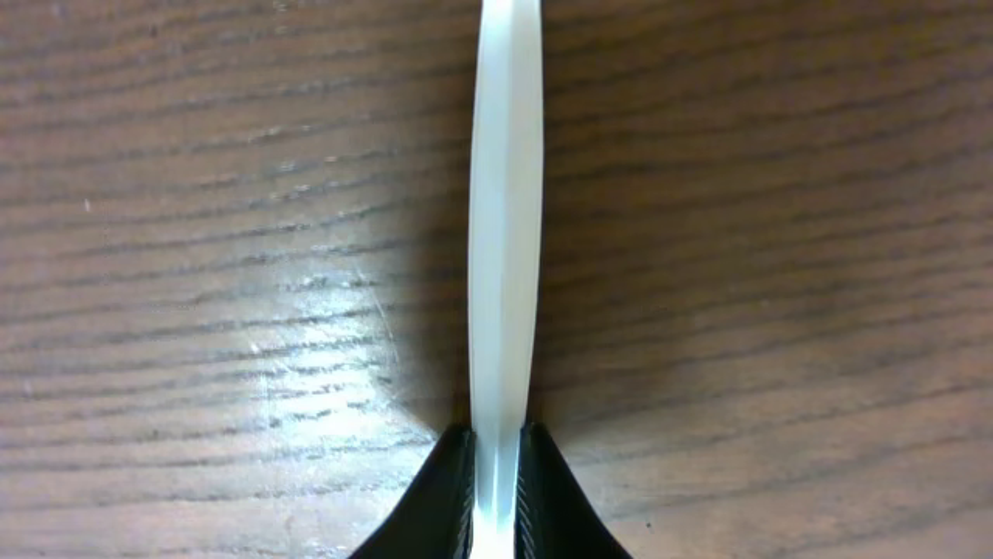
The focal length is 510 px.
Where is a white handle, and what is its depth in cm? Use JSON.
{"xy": [508, 145], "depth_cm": 7.7}
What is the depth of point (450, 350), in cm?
9.1
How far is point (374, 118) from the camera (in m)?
0.08
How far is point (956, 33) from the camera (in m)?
0.07
